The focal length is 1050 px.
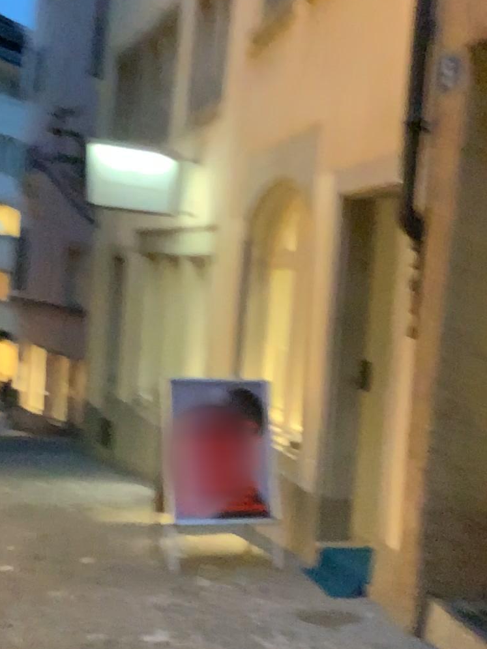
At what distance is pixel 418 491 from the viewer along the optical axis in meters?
4.38

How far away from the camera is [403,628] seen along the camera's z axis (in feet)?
14.8

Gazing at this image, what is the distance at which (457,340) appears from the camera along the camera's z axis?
4387 millimetres

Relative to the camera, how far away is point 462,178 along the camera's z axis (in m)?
4.38

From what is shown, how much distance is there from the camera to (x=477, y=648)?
4.10m

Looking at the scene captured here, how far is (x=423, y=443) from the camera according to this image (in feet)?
14.2

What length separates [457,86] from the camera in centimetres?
440
